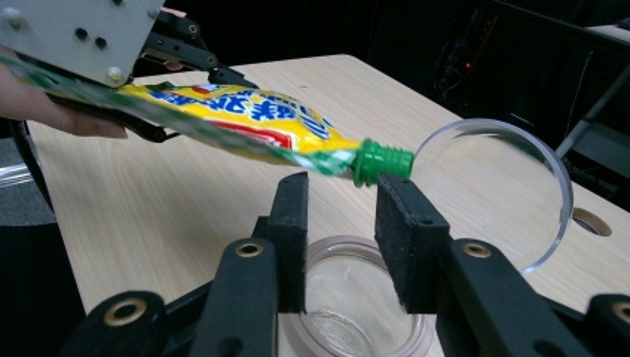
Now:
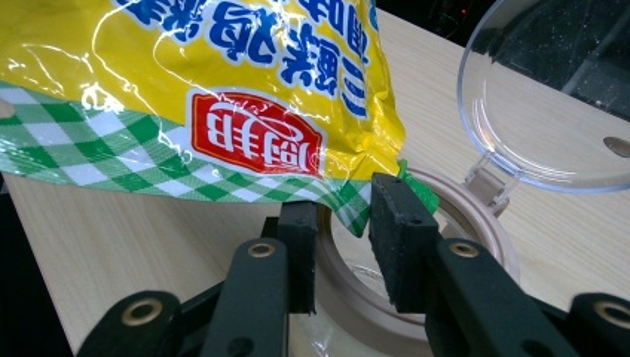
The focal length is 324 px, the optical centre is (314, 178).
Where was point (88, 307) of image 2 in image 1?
hidden
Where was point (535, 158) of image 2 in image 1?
hidden
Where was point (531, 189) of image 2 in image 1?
hidden
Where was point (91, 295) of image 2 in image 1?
hidden
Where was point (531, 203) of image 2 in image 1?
hidden
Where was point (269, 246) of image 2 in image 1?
on the gripper
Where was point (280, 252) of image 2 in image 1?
on the gripper
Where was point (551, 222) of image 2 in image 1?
hidden
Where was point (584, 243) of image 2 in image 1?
hidden
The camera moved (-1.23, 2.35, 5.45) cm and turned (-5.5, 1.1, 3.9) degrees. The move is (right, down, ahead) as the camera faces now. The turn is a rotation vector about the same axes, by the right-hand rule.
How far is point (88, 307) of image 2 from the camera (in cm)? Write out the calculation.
Same point in image 1: hidden, so can't triangulate
Estimated depth ≈ 17.3 cm
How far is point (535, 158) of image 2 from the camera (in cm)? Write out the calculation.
Same point in image 1: hidden, so can't triangulate
Estimated depth ≈ 12.9 cm
